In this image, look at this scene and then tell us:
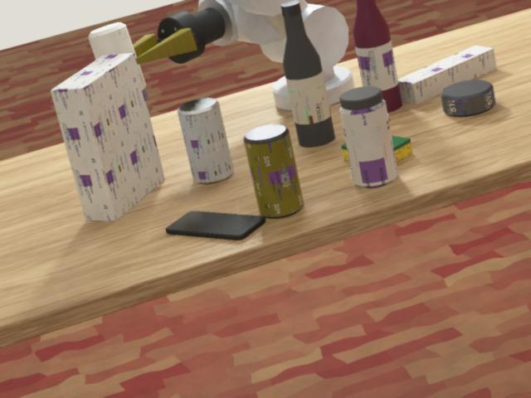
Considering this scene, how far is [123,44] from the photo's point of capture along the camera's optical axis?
222.4cm

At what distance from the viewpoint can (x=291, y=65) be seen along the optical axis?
2223 millimetres

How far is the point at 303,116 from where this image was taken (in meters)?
2.25

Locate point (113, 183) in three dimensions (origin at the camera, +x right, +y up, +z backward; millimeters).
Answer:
(-229, 23, -2132)

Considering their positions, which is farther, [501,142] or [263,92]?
[263,92]

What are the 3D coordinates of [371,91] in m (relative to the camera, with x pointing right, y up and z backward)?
(0.151, 0.154, -2.028)

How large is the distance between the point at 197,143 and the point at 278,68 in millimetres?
3209

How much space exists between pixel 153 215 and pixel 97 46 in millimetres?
294

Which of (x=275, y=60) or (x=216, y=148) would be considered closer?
(x=216, y=148)

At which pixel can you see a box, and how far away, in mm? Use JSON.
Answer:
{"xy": [446, 74], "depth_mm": 2386}

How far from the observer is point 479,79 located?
2418mm

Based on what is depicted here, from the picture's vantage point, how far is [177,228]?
6.701 feet

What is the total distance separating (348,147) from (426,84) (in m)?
0.37

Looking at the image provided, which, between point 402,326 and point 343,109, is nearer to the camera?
point 343,109

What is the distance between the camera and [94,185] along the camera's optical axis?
212.9 cm

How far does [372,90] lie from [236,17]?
0.41m

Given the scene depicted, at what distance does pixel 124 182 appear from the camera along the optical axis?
216.0 centimetres

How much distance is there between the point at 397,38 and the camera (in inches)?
213.04
